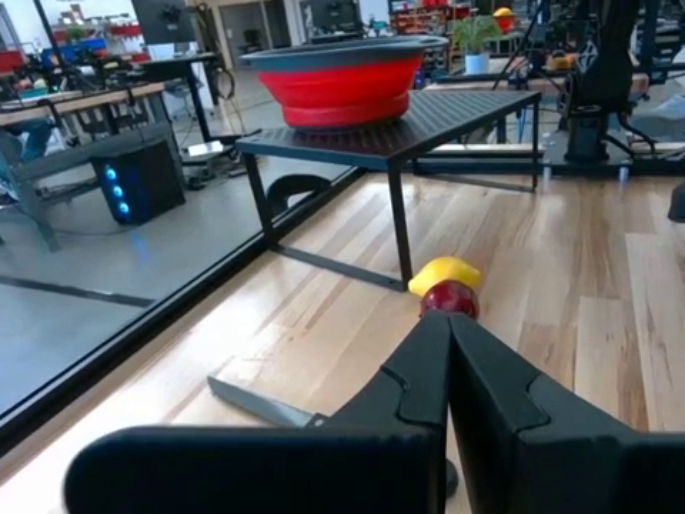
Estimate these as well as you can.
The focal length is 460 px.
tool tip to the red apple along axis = 0.24 m
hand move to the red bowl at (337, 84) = left by 0.08 m / up by 0.06 m / forward by 0.37 m
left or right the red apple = right
